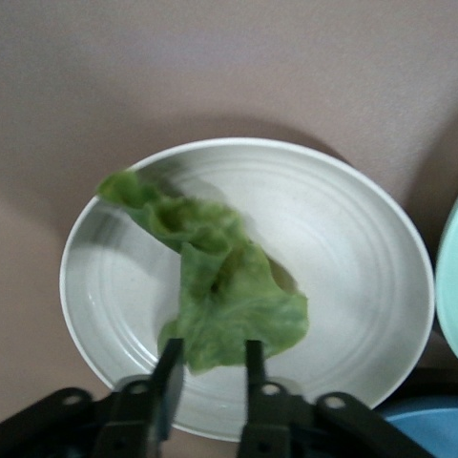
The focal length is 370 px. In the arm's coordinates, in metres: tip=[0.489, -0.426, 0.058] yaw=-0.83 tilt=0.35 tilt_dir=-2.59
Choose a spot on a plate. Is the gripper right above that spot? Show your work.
Plate: at (358, 239)
Spot straight below the gripper: (220, 327)
Gap right in the image ≈ 0.070 m
Gap up in the image ≈ 0.043 m
Image right, in the arm's axes = (cos(yaw), sin(yaw)) = (cos(-0.83), sin(-0.83)) = (0.675, -0.738)
Image up, in the arm's axes = (-sin(yaw), cos(yaw)) = (0.738, 0.675)
Move = gap right * image right + gap up * image up = 0.070 * (0.675, -0.738) + 0.043 * (0.738, 0.675) = (0.079, -0.023) m
New position = tip + move = (0.489, -0.426) + (0.079, -0.023) = (0.568, -0.449) m
Length of the move = sqrt(0.079^2 + (-0.023)^2) = 0.082 m
Lined up (within 0.02 m)? 0.082 >= 0.02, so no
